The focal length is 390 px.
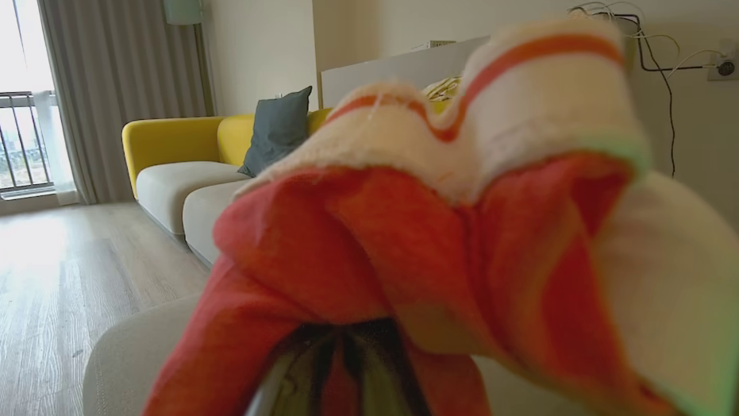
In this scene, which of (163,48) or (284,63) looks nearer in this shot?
(284,63)

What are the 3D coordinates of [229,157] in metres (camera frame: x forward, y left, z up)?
(2.445, 0.896, 0.321)

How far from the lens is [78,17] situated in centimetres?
260.6

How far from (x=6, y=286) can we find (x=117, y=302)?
0.60 m

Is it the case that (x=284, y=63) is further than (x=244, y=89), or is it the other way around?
(x=244, y=89)

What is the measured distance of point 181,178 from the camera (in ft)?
6.06

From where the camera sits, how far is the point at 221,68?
295.9 cm

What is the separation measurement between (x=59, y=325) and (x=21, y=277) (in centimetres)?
61.3

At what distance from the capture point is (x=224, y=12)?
2.71 meters

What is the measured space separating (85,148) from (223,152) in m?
1.26

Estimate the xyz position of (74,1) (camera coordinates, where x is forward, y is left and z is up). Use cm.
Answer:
(257.0, 210.9, 148.3)

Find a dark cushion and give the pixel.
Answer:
[279,128]

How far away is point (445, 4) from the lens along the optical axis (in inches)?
65.11

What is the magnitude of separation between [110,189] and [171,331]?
3048 mm

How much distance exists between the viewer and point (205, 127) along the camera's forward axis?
8.355 feet

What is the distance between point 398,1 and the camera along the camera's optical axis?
1.83m

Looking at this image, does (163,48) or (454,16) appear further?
(163,48)

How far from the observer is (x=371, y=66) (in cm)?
168.5
